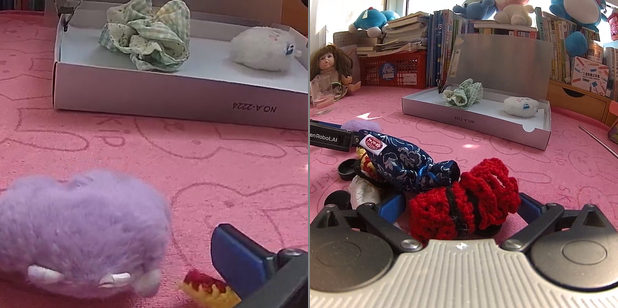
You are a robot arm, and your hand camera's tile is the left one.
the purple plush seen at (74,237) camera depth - 12.4cm.
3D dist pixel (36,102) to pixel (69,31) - 17.0cm.
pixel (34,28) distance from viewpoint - 43.0cm.
